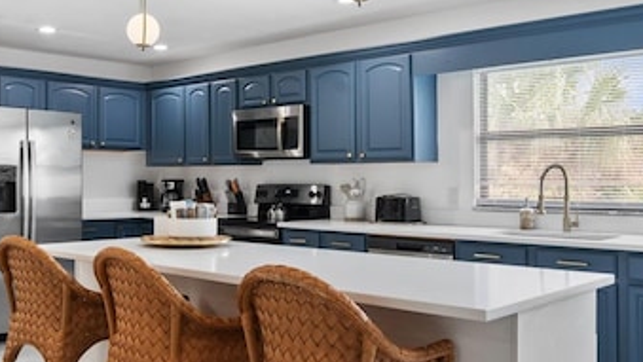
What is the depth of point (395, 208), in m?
5.23
